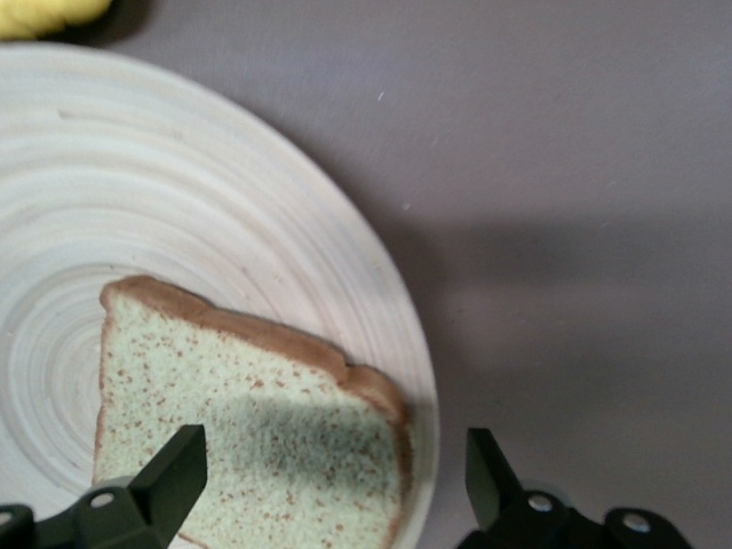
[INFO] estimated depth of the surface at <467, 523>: 0.228 m.
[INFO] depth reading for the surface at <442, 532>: 0.231 m.
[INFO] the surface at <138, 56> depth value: 0.192 m.
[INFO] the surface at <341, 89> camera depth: 0.188 m.
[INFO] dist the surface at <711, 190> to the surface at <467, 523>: 0.194 m.
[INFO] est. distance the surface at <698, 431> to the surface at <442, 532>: 0.134 m.
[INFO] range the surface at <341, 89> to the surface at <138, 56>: 0.090 m.
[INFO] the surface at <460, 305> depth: 0.204 m.
